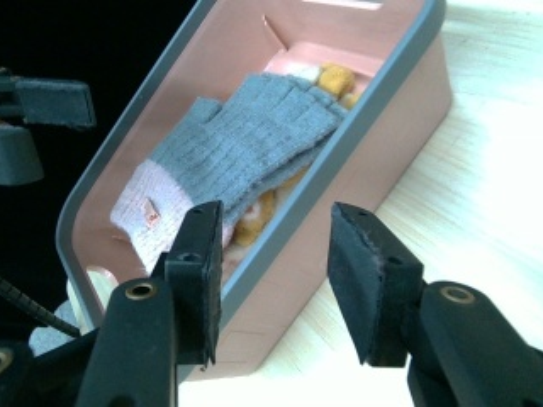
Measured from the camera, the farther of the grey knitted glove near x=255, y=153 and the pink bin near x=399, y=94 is the grey knitted glove.
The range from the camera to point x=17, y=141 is 13.4 centimeters.
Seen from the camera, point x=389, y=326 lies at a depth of 7.7 centimeters.
